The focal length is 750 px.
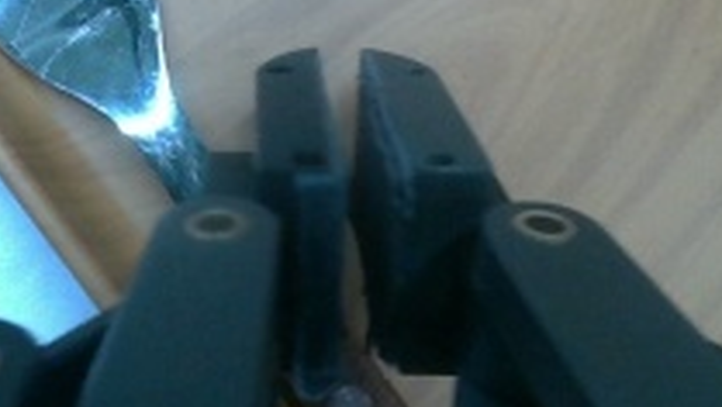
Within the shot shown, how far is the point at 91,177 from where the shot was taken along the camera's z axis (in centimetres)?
9.9

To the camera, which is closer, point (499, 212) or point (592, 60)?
point (499, 212)

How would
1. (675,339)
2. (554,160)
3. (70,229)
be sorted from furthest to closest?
(554,160) → (70,229) → (675,339)

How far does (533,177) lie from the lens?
11.6 cm

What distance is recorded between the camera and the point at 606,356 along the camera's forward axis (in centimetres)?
6.3

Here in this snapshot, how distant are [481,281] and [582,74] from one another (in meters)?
0.051

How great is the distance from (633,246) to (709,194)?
1.5cm

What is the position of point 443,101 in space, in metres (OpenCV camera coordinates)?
(0.010, -0.012, 0.091)

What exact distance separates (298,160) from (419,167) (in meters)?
0.013

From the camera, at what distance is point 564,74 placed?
4.58 inches

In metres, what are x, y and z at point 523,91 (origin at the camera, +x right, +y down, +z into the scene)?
(0.024, -0.017, 0.115)

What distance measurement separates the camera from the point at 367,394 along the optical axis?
9.7 centimetres

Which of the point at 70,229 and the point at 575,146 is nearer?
the point at 70,229

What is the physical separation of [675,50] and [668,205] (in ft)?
0.079

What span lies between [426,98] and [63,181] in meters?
0.049

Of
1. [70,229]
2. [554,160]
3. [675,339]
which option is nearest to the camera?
[675,339]

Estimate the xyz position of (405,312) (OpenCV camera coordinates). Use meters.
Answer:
(0.005, 0.012, 0.086)

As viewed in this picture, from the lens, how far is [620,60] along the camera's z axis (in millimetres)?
118

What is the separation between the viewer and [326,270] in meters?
0.083

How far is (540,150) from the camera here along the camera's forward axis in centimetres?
11.6

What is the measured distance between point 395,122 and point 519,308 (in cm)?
2.7

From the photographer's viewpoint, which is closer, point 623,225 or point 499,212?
point 499,212

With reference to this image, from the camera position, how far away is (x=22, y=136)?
9.4cm
